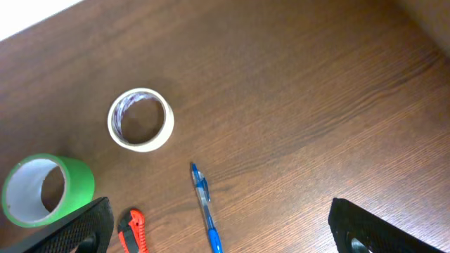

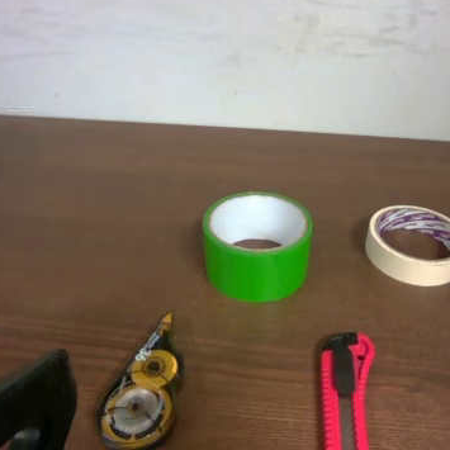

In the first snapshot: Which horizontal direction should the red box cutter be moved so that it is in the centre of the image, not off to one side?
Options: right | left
right
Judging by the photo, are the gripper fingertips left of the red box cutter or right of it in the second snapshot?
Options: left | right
left
